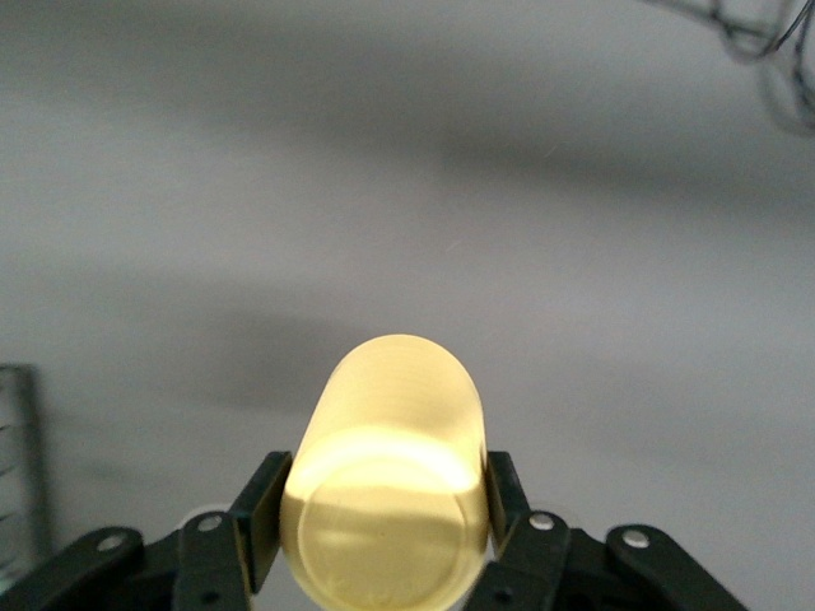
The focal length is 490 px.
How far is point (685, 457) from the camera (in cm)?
44.3
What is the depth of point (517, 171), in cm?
40.1
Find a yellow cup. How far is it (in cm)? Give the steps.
Pixel: (383, 512)
Edge pixels: (290, 472), (483, 472)
Apparent size = 483 - 290 = 193 px
Actual size ≈ 5.2 cm
Depth = focal length × actual size / apparent size = 490 × 5.2 / 193 = 13.2 cm
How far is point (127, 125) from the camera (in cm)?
40.1
